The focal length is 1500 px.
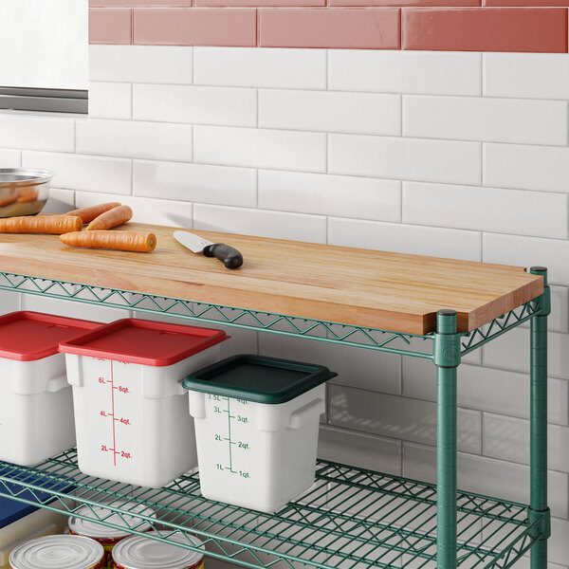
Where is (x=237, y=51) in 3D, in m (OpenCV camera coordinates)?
(-0.12, -0.57, 3.69)

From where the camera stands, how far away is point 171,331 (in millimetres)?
3642

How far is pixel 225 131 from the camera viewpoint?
3.78 metres

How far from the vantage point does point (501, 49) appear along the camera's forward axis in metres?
3.15

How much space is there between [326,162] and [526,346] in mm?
672

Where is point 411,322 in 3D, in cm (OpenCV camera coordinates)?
(21, 6, 251)

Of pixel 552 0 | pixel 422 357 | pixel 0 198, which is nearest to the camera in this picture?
pixel 422 357

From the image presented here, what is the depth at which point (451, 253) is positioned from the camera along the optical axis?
339cm

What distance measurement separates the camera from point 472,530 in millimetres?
3560

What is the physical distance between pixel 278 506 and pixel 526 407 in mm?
607

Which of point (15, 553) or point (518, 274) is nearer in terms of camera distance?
point (518, 274)

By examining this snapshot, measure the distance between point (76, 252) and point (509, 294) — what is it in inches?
41.1

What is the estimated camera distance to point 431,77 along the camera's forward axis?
3.30 m

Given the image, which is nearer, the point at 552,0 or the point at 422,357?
the point at 422,357

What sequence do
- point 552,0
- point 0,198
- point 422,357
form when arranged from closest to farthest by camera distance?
point 422,357, point 552,0, point 0,198

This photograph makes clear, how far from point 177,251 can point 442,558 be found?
1061 mm

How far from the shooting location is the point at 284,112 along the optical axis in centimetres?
363

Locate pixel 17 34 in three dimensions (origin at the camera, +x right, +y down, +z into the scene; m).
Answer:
(-0.83, -0.78, 4.68)

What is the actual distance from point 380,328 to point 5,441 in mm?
1411

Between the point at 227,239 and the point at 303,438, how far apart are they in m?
0.59

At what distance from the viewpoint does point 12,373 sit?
355 centimetres

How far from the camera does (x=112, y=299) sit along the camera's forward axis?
4171 mm

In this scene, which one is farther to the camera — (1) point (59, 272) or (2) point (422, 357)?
(1) point (59, 272)
